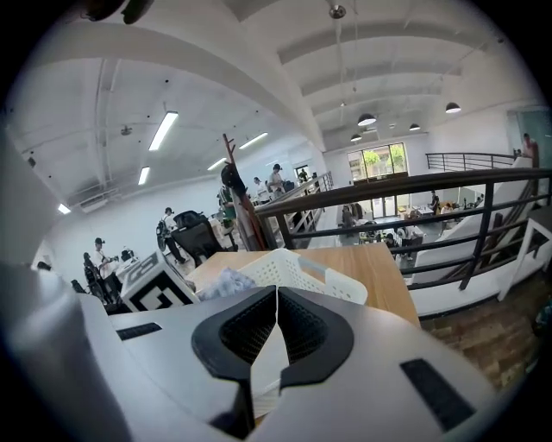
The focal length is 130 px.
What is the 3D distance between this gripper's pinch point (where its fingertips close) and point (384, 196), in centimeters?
73.7

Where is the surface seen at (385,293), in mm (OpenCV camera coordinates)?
(343, 225, 305)

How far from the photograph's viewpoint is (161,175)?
166.93 inches

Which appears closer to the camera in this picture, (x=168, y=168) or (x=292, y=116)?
(x=292, y=116)

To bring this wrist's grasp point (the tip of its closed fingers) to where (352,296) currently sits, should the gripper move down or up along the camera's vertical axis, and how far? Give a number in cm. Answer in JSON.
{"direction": "down", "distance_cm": 7.4}

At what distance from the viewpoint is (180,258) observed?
3236mm

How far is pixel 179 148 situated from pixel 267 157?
11.749 feet

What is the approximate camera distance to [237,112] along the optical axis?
10.812ft

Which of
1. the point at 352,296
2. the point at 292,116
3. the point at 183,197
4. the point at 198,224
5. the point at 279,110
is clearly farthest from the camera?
the point at 183,197

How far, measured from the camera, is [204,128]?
11.142ft

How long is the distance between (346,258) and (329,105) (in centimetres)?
599.0

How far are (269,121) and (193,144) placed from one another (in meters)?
3.06

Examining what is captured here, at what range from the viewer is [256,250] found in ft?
4.26

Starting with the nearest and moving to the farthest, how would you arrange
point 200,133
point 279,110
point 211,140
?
point 279,110
point 200,133
point 211,140

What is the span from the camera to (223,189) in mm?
2680

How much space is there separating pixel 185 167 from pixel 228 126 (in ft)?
9.09

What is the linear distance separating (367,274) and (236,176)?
3.595ft

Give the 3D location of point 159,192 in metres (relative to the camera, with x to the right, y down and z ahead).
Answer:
(-4.958, -1.243, 4.391)

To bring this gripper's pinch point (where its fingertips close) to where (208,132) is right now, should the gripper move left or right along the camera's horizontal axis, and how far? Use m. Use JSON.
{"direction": "left", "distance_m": 2.382}

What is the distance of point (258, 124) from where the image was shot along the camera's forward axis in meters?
4.39

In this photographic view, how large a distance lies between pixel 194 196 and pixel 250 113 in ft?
14.43

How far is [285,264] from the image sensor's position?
1.311ft

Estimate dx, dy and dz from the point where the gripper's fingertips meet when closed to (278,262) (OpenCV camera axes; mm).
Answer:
(12, 74, 289)

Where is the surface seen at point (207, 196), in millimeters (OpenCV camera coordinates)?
(-3525, -1314, 6140)

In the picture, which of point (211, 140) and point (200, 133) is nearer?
point (200, 133)

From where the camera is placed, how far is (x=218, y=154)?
17.760 ft

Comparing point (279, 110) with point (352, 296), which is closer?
point (352, 296)
